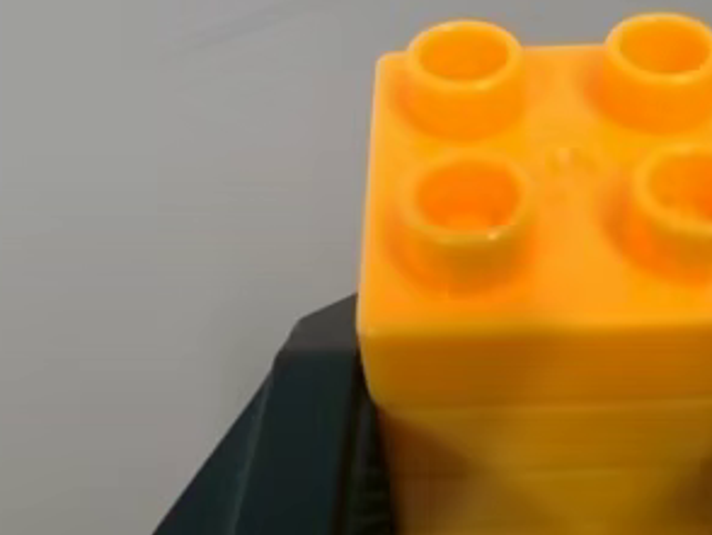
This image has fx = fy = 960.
Let me know the depth of the point at [667, 463]. I need it in inches. Just the number.

2.9

Work out how far the point at [357, 386] is from the camera's viewpoint. I need it in inches. Just the number.

2.8

Guess how far the point at [487, 252] is from the lens. I need it in inches. Just the number.

2.5

Estimate how far from the lens the point at [495, 400] is. I need it in inches. Just the number.

2.8

The point at [463, 30] is how far from the camera in inches? Just the number.

3.1

Distance of the point at [536, 211] from the lens in inches? Just the number.

2.8

